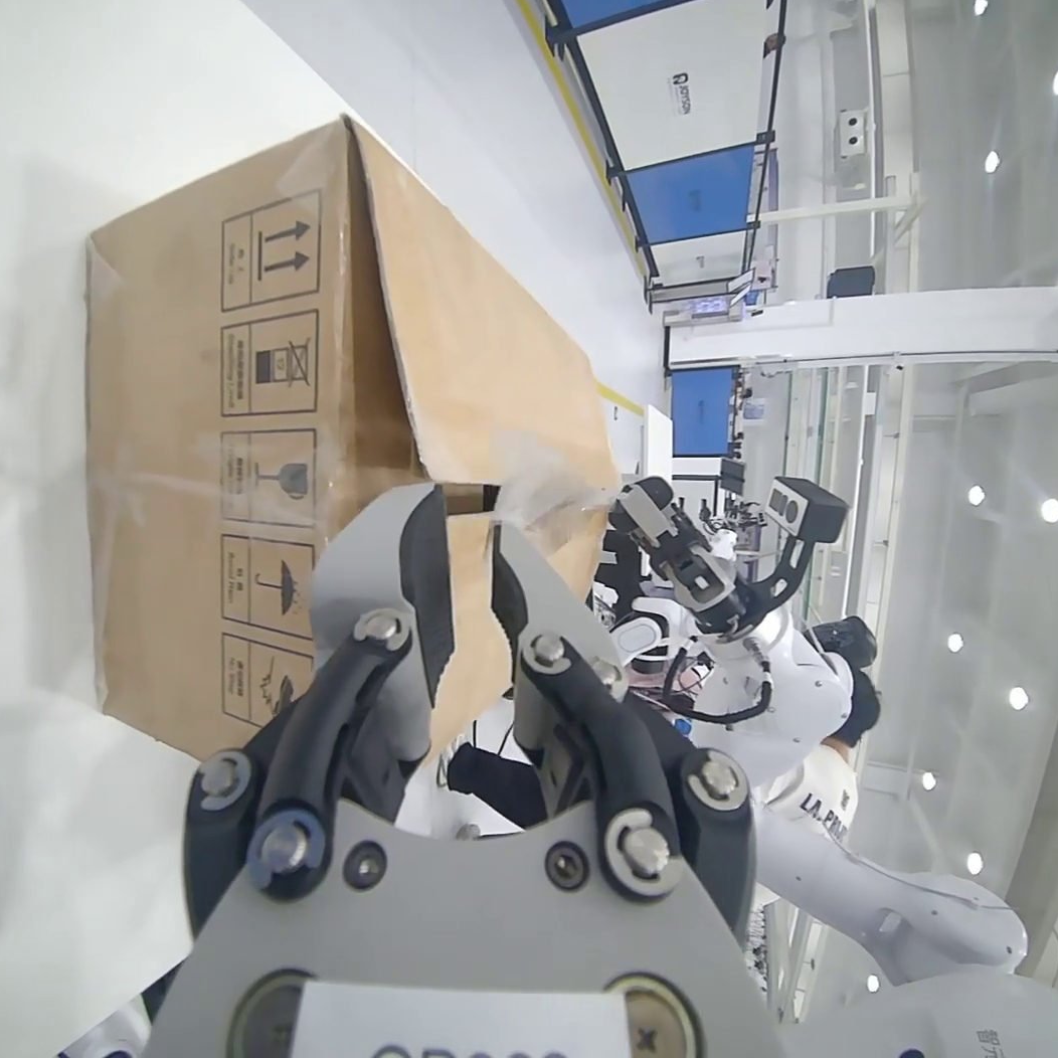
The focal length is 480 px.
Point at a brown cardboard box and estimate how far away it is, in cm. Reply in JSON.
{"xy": [261, 307], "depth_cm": 16.1}
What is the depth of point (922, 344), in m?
5.501
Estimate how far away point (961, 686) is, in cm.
621.4
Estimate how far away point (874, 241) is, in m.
6.147
